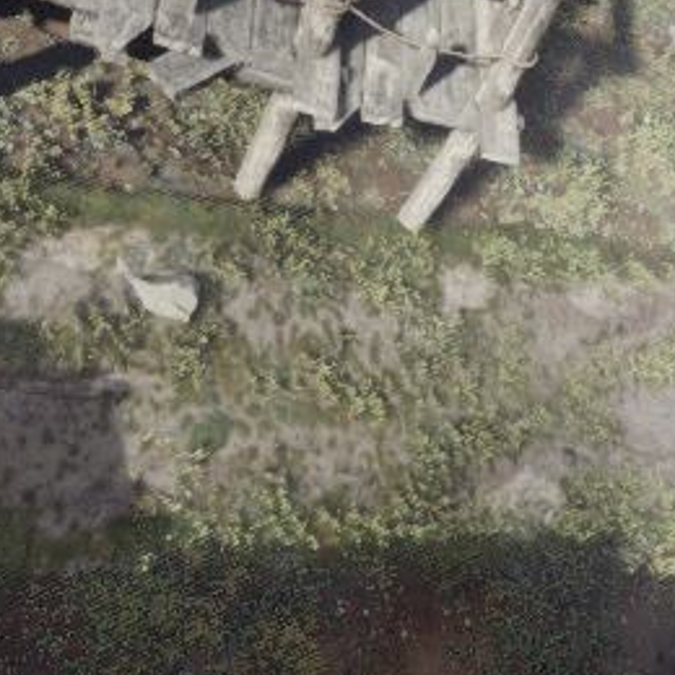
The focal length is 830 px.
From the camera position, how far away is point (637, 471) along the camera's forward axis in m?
12.0

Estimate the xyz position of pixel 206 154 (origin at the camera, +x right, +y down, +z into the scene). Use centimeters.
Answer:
(-177, -260, 1190)

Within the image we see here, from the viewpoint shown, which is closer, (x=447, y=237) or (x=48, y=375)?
(x=48, y=375)

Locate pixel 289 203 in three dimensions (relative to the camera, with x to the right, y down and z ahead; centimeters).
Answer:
(-63, -197, 1221)

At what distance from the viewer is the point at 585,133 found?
1516cm

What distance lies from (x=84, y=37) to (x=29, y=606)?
6.02 m

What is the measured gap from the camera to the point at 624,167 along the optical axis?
48.0 feet

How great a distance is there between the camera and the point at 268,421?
10549mm

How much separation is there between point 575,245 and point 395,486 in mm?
5471

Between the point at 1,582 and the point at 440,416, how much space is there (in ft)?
18.0

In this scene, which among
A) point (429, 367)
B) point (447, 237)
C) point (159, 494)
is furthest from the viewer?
point (447, 237)

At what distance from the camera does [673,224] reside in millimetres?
14539

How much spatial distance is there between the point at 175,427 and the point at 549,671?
5.64 m

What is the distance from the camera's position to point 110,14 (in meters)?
8.84

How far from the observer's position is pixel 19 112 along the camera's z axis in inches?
444

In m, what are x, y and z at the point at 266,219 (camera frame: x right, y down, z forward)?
(-0.94, -1.70, 11.94)

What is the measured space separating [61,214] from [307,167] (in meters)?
3.63

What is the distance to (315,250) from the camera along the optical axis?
11686mm

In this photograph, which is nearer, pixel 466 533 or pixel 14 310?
pixel 14 310

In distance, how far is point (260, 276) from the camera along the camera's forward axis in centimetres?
1129

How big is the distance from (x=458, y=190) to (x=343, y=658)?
727cm

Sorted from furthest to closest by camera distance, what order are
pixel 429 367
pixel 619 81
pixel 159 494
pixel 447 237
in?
pixel 619 81, pixel 447 237, pixel 429 367, pixel 159 494
